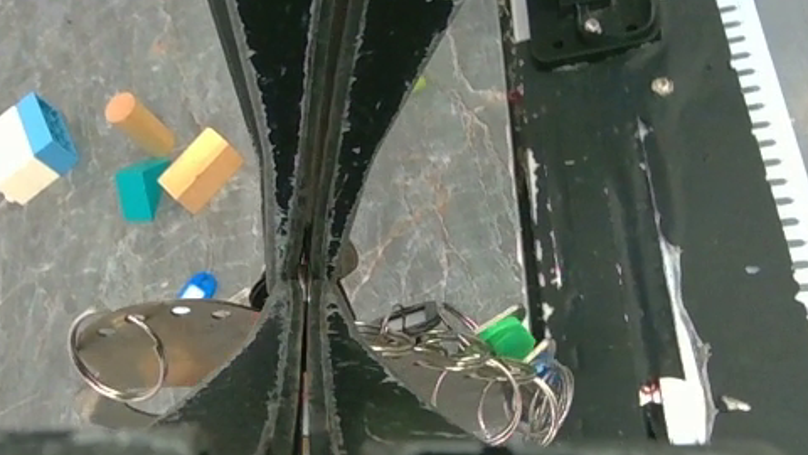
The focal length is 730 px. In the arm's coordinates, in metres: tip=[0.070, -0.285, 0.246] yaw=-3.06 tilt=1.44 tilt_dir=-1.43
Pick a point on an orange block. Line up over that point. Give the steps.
Orange block: pixel (197, 174)
Going straight down, the gripper lands at: (306, 297)
Offset right in the image ≈ -0.171 m
Offset up in the image ≈ 0.200 m
Image right, in the arm's axes = (cos(yaw), sin(yaw)) = (cos(-3.06), sin(-3.06)) = (-0.997, -0.082)
Image up, in the arm's axes = (-sin(yaw), cos(yaw)) = (0.082, -0.997)
Move = offset right × image right + offset up × image up = -0.171 × (-0.997, -0.082) + 0.200 × (0.082, -0.997) = (0.187, -0.185) m
Target = tip + move = (0.070, -0.285) + (0.187, -0.185) = (0.257, -0.470) m
Length of the move = √(0.187² + (-0.185)²) = 0.263 m
Lined up already (within 0.02 m)? 0.263 ≥ 0.02, so no
